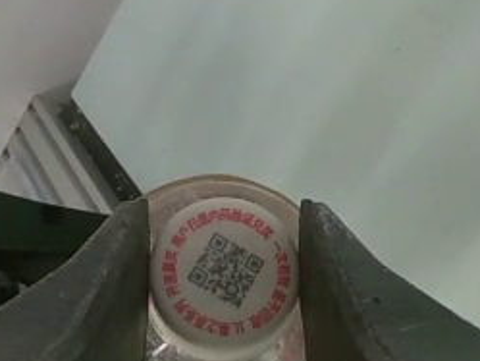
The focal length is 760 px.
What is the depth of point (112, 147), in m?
0.692
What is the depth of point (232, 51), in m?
0.607
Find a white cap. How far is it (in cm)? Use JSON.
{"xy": [226, 273], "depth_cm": 13.2}
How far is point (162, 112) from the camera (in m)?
0.651
